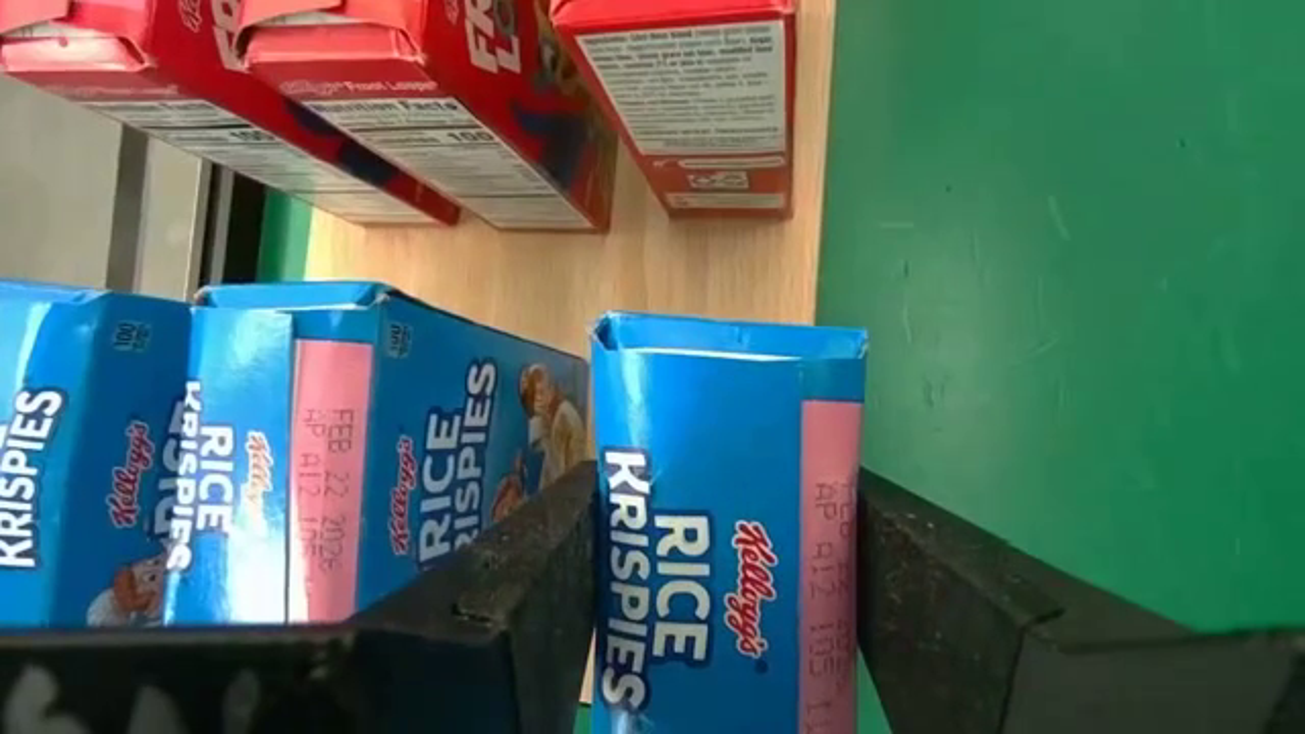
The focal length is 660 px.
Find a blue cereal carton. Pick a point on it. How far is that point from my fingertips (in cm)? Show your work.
Where the fingertips would meet: at (719, 489), depth: about 11.0 cm
Blue cereal carton: at (726, 398), depth: about 8.7 cm
Forward = object depth - fingertip depth = 8.7 - 11.0 = -2.3 cm
Right of the fingertips: about -0.1 cm
Down from the fingertips: about -1.6 cm
Distance = sqrt(forward^2 + right^2 + down^2) = sqrt((-2.3)^2 + (-0.1)^2 + (-1.6)^2) = 2.8 cm
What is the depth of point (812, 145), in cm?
22.3
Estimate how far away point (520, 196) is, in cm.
19.5
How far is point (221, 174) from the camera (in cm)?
30.6
